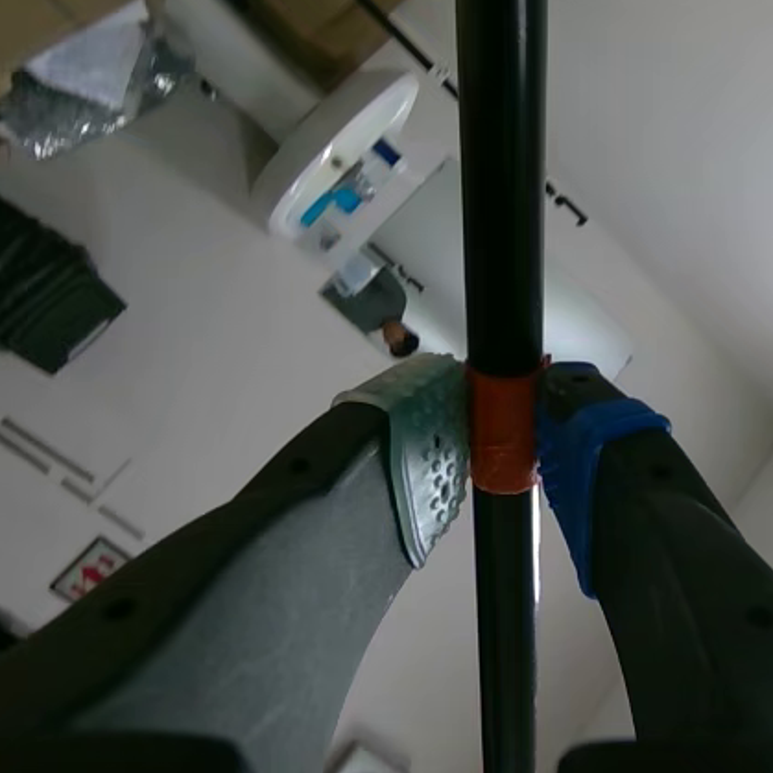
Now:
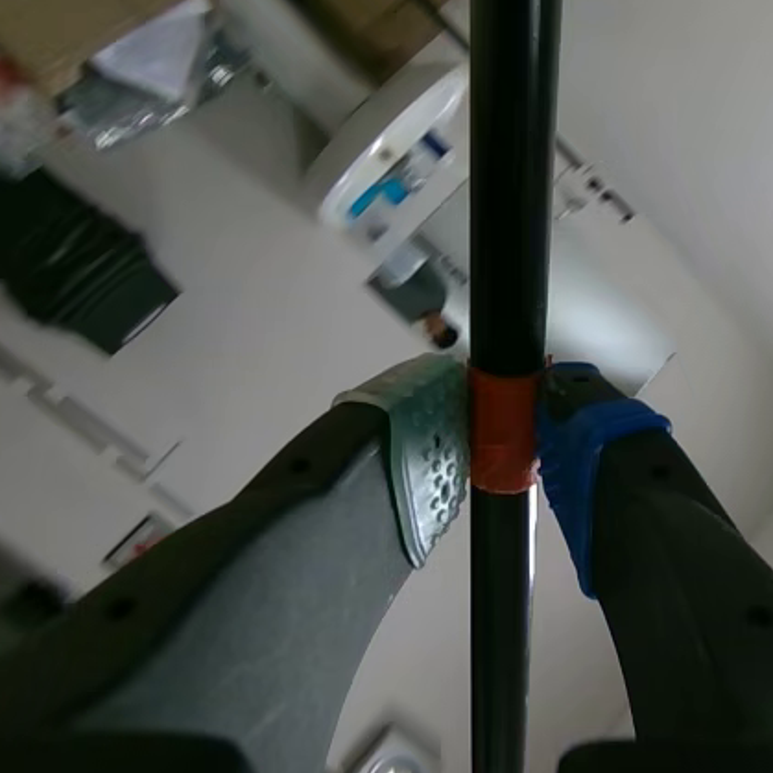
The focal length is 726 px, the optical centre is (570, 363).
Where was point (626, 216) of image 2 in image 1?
[580, 220]
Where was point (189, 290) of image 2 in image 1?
[133, 305]
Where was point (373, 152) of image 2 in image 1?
[324, 160]
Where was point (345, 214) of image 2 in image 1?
[297, 224]
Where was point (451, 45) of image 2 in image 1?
[401, 51]
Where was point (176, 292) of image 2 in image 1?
[120, 307]
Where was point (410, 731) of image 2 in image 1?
[378, 748]
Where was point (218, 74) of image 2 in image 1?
[161, 82]
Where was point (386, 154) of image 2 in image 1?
[337, 161]
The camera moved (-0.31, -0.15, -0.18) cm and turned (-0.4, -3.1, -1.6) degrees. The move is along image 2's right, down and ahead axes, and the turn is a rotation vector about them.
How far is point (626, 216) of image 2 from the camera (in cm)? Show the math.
In image 1: (580, 220)
Lens distortion: small
With the camera's turn undone = (580, 220) rotated by (0.4, 3.1, 1.6) degrees = (623, 215)
Parallax in x = 623 - 626 = -3 px, too small to triangulate
Depth by eye ≈ 164.1 cm
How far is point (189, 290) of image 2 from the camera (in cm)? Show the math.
In image 1: (133, 305)
Lens distortion: small
With the camera's turn undone = (133, 305) rotated by (0.4, 3.1, 1.6) degrees = (186, 290)
Parallax in x = 186 - 189 = -3 px, too small to triangulate
Depth by eye ≈ 194.0 cm
